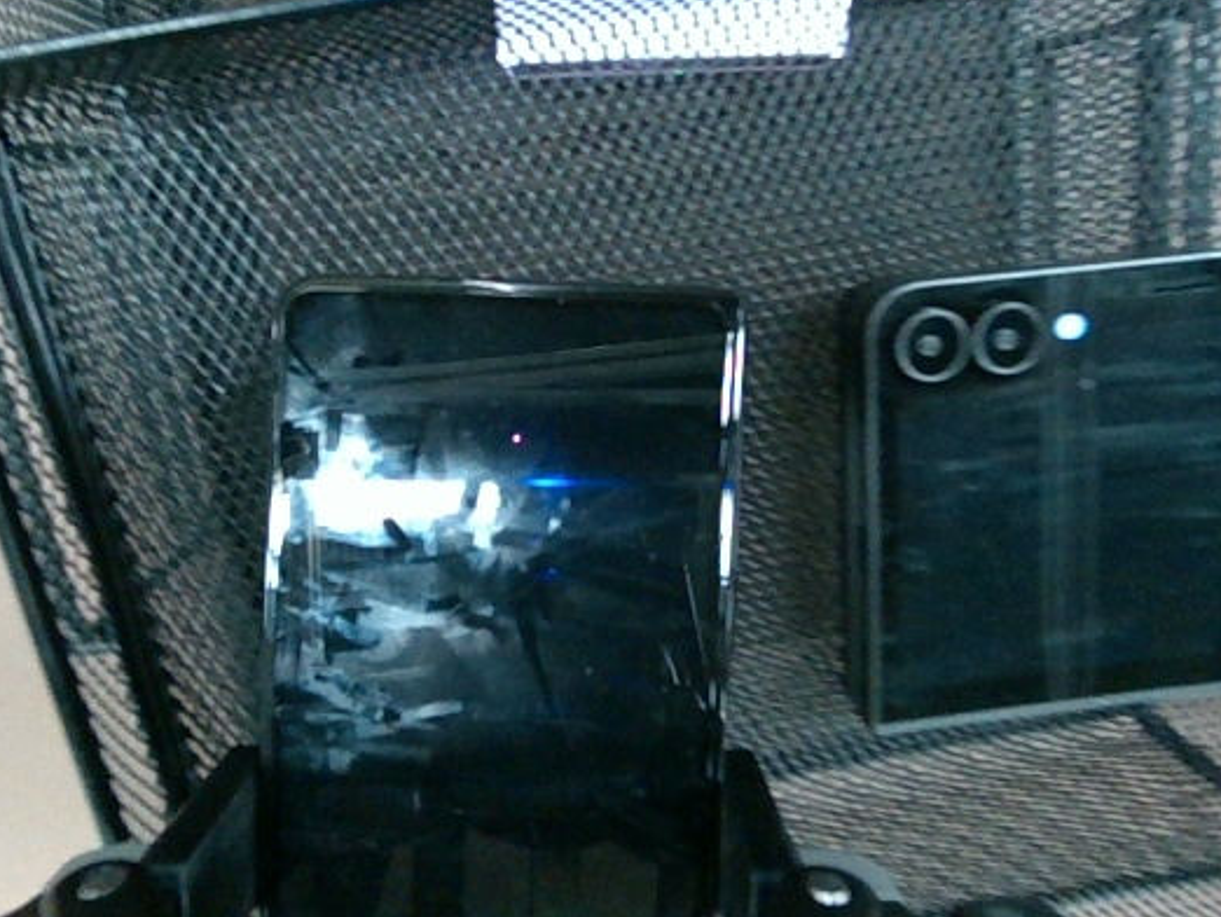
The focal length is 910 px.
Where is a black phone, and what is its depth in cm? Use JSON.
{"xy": [1053, 422], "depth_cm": 15.4}
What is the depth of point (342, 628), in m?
0.151
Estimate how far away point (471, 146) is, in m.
0.258
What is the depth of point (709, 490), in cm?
15.1
